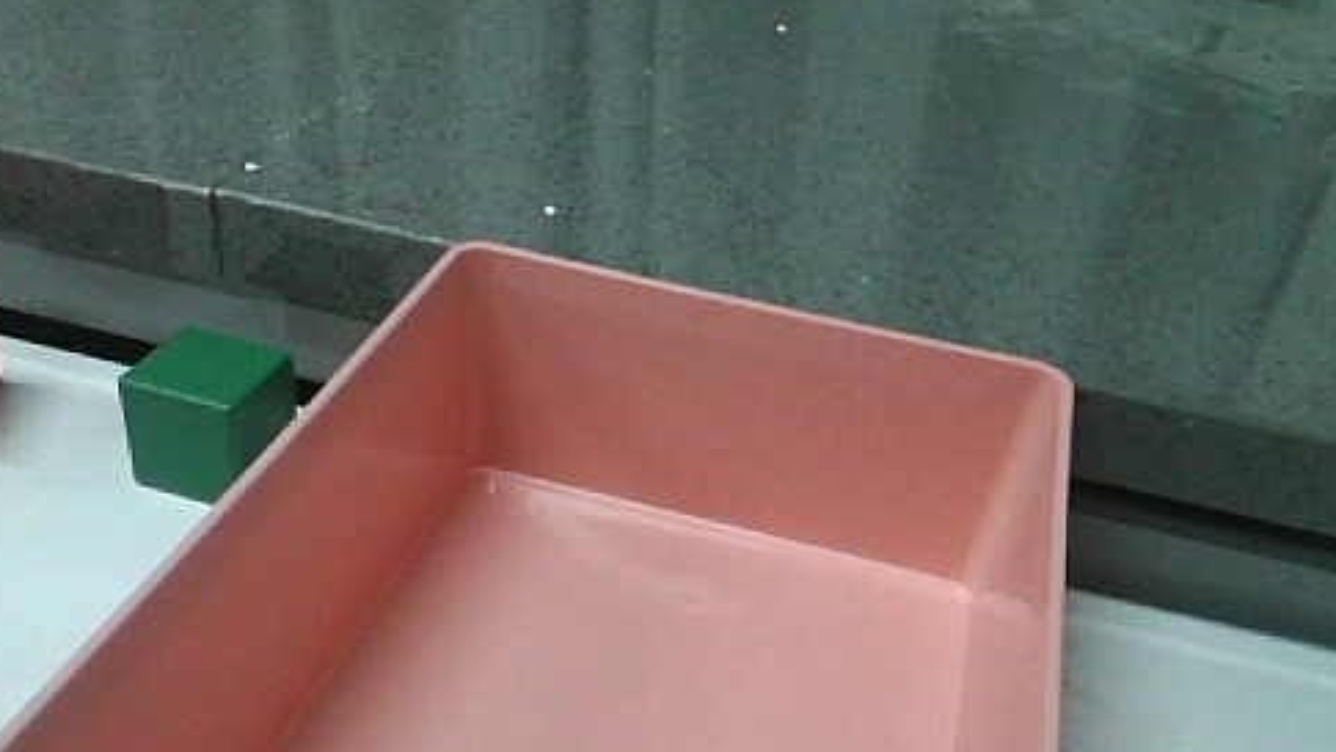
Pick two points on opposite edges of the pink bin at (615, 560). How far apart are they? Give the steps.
True span ≈ 25.4 cm
Opposite edges: (49, 687), (1057, 725)
Span in pixels = √((1057 − 49)² + (725 − 687)²) = 1009 px
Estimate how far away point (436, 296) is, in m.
0.503
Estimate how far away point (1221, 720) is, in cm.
51.5
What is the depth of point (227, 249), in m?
0.568
